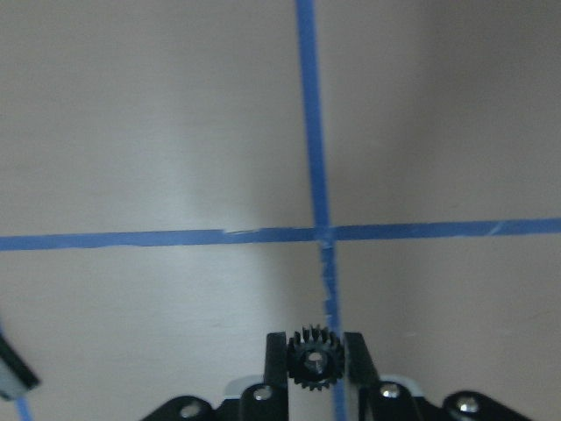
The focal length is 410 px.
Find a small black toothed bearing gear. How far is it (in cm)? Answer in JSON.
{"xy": [316, 354], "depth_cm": 14.2}
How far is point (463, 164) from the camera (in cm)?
23.8
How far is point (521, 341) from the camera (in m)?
0.266
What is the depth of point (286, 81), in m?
0.233
